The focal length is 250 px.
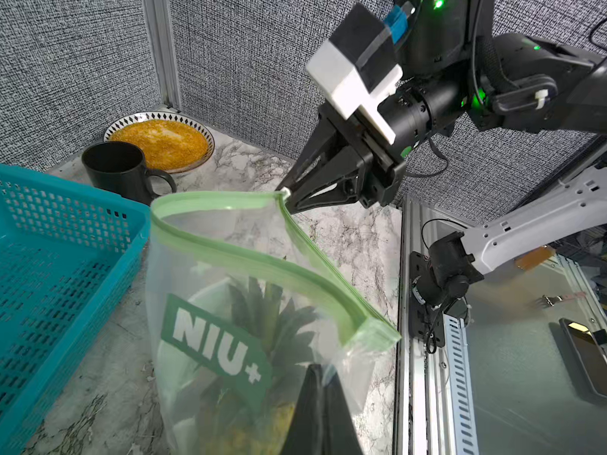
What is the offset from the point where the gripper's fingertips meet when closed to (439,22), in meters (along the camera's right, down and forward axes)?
(0.099, -0.199, 0.097)

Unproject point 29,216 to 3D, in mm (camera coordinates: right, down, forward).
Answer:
(-392, -14, 387)

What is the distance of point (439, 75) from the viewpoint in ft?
0.744

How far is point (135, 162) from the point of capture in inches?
17.89

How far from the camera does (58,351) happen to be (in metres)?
0.250

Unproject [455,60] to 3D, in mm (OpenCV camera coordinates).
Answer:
(131, -135, 213)

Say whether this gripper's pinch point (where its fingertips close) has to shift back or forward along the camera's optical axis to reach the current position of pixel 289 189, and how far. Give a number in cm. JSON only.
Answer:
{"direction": "forward", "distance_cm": 13.3}

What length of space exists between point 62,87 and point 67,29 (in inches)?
3.67

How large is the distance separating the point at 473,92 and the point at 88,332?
475mm

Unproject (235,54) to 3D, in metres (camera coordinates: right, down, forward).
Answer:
(-0.161, -0.389, 0.625)

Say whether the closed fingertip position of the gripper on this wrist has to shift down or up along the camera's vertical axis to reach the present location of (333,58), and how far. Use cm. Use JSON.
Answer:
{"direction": "up", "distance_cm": 14.5}

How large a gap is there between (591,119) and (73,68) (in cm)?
78.3

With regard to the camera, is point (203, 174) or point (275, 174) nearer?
point (203, 174)

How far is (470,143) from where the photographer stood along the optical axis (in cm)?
59.6

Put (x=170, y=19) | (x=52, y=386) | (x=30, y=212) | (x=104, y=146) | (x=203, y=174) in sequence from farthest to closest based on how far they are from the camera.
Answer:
(x=170, y=19)
(x=203, y=174)
(x=104, y=146)
(x=30, y=212)
(x=52, y=386)

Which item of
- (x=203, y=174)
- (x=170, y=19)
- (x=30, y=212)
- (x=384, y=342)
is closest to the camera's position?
(x=384, y=342)

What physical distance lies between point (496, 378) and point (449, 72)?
51.0 cm

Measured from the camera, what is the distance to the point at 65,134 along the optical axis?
0.528 m

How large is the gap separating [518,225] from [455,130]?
31.0 centimetres

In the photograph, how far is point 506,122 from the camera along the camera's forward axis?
229 millimetres

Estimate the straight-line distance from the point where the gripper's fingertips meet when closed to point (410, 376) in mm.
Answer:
416

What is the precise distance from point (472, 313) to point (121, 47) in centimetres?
93.0

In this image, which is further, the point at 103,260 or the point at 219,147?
the point at 219,147

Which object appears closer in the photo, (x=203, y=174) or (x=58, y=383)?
(x=58, y=383)

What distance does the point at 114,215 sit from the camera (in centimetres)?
37.4

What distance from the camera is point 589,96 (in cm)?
22.1

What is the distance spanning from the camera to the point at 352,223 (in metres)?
0.603
